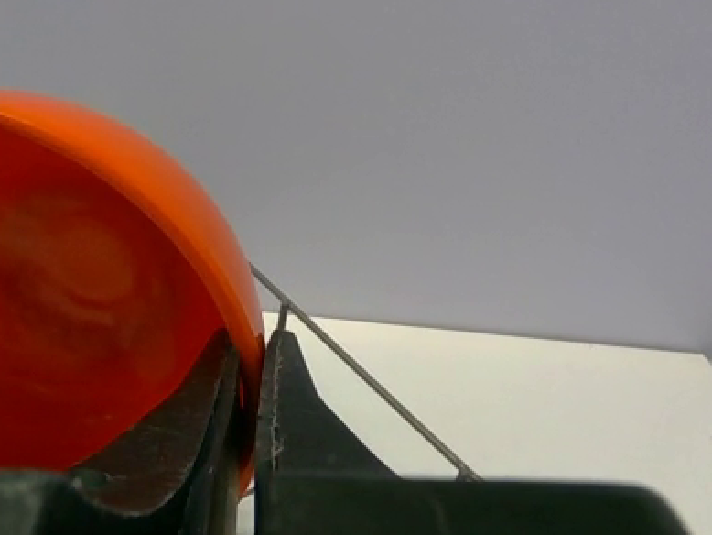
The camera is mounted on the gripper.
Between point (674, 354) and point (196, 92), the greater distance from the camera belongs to point (674, 354).
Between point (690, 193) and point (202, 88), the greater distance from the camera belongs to point (690, 193).
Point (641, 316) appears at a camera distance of 73.0 cm.
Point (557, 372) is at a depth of 68.7 cm.
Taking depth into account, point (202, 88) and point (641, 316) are 47.2 cm apart.
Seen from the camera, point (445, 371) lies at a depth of 65.7 cm.
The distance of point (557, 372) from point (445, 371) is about 10.9 cm.
